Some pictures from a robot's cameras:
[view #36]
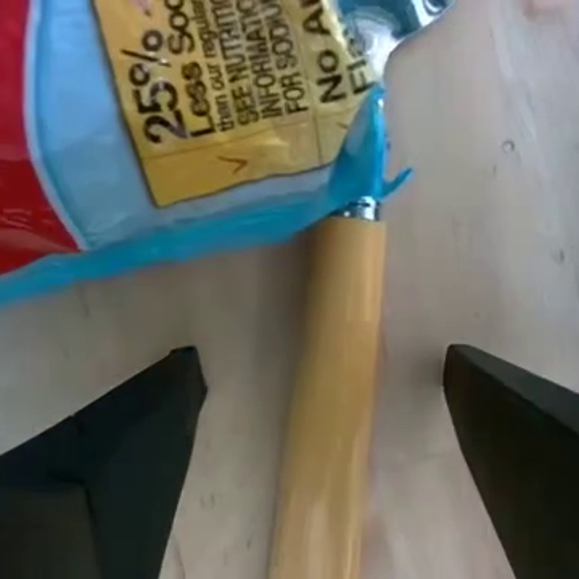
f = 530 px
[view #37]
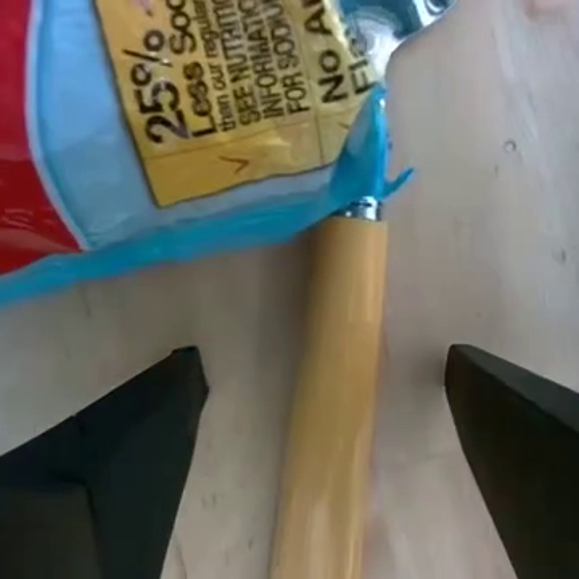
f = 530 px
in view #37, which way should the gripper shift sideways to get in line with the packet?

left

